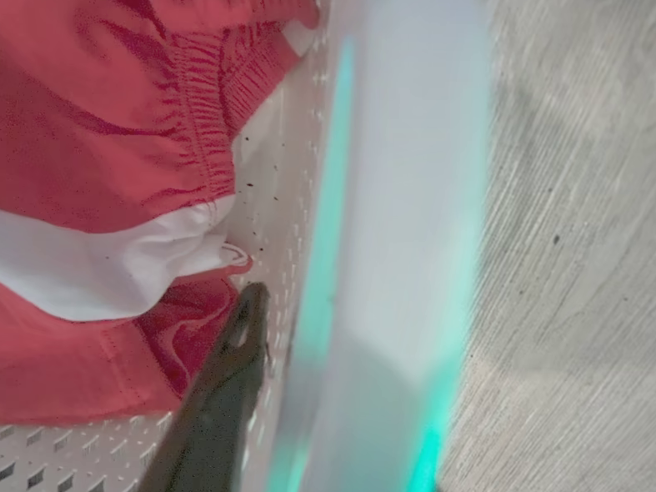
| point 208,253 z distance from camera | 18.1 centimeters. |
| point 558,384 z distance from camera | 22.7 centimeters. |
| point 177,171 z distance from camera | 16.2 centimeters. |
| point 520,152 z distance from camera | 18.1 centimeters. |
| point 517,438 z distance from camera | 24.5 centimeters. |
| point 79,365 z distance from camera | 17.6 centimeters. |
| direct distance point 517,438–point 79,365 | 23.3 centimeters. |
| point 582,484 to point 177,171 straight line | 28.6 centimeters. |
